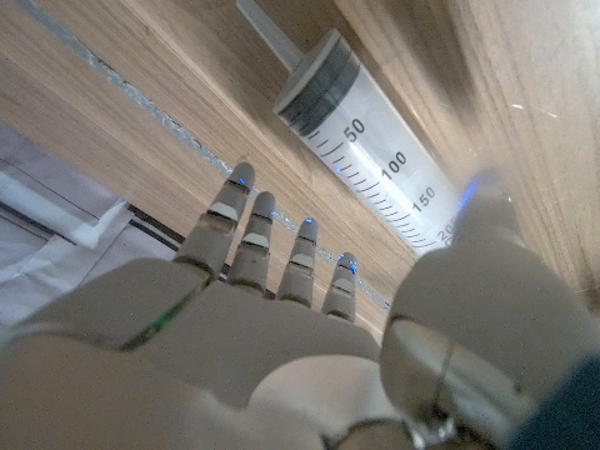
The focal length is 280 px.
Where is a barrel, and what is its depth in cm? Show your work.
Location: (364, 150)
Opposite edges: (339, 178), (407, 124)
Size in the image = √((407 - 339)² + (178 - 124)²) = 87 px
Real size ≈ 4.4 cm
Depth = focal length · real size / size in the image = 280 · 4.4 / 87 = 14.2 cm
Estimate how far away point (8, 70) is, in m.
0.256
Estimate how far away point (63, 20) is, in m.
0.192
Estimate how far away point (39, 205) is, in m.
0.359
